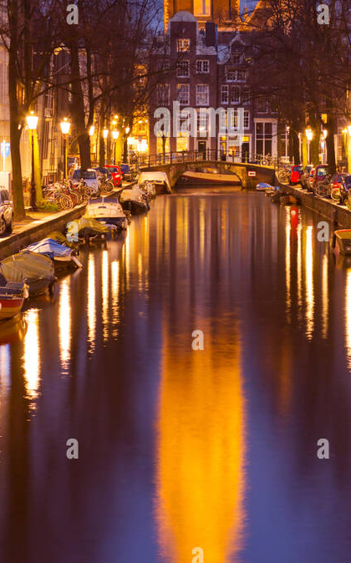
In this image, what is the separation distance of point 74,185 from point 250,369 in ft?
166

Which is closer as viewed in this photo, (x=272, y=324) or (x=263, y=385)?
(x=263, y=385)

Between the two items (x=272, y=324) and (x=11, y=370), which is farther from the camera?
(x=272, y=324)

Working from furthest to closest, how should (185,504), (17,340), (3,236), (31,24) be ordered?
(31,24)
(3,236)
(17,340)
(185,504)

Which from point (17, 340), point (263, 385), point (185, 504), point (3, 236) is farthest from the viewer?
point (3, 236)

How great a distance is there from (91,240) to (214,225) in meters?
14.8

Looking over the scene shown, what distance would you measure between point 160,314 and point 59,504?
1912 centimetres

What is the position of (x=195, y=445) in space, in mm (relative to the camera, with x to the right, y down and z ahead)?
(267, 2127, 20639)

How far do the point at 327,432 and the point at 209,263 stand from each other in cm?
3011

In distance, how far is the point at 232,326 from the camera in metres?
34.3

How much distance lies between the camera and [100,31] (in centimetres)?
7140

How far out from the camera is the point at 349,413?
2325cm

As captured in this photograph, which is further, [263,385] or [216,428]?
[263,385]

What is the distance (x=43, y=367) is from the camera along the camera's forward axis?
27525 millimetres

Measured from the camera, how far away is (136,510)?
17.1m

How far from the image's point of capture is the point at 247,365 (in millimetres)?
28192

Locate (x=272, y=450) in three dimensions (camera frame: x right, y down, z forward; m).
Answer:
(1.25, 2.17, 20.41)

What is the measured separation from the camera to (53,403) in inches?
944

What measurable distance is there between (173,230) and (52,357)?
4236 cm

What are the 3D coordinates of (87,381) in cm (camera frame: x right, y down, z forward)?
(-146, 164, 2619)

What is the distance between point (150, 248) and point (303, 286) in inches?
642

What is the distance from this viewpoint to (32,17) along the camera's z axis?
216 feet

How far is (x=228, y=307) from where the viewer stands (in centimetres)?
3811
